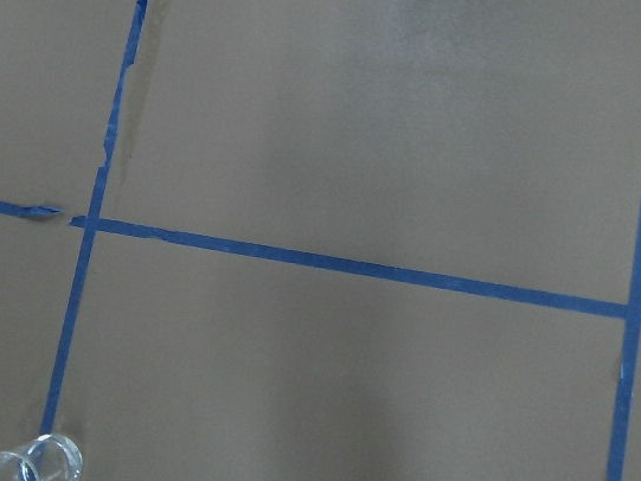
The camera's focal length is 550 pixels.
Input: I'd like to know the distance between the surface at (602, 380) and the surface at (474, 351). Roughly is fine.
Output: It comes to 0.08 meters.
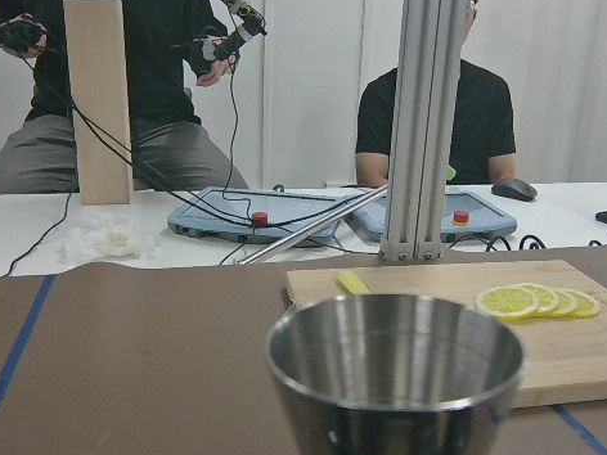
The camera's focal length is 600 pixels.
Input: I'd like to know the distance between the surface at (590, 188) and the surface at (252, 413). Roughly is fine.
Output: It comes to 1.34 meters.
